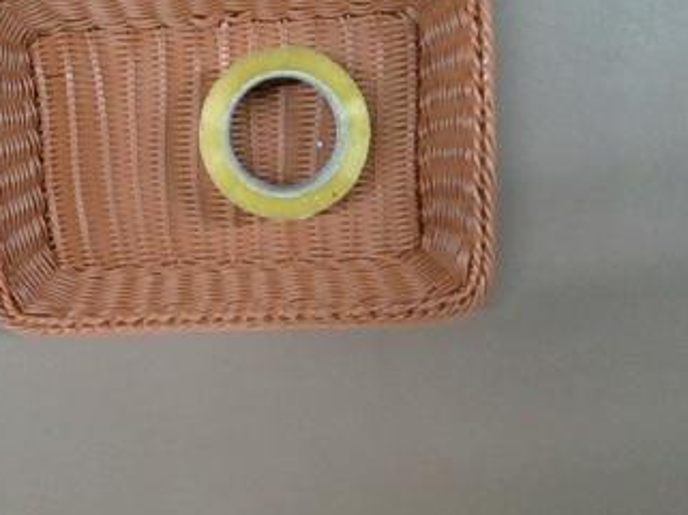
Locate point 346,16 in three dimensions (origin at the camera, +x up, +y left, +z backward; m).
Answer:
(0.170, 0.000, -0.592)

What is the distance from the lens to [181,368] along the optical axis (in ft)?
2.042

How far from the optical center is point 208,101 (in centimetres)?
54.6

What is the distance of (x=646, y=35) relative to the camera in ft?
2.044

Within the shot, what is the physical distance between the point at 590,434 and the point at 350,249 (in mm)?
235

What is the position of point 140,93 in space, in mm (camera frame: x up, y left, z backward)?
(118, 146, -584)

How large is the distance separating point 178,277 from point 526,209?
259mm

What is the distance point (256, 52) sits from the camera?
1.936ft

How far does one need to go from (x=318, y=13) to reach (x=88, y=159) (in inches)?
7.65

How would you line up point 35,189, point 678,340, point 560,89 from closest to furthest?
point 35,189 < point 560,89 < point 678,340

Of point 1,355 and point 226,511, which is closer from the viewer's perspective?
point 1,355

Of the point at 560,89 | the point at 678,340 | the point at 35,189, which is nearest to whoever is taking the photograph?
the point at 35,189

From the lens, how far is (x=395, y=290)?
59.3 centimetres

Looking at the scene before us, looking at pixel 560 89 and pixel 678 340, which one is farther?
pixel 678 340

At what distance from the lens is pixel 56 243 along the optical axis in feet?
1.949

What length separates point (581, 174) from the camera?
63.4 centimetres

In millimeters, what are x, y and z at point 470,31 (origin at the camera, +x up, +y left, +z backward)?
(145, -79, -550)

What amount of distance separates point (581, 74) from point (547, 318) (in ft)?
0.588

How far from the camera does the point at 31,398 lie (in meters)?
0.612

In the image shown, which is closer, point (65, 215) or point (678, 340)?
point (65, 215)

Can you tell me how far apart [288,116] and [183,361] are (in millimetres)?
199

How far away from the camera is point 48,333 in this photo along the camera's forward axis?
0.548 m
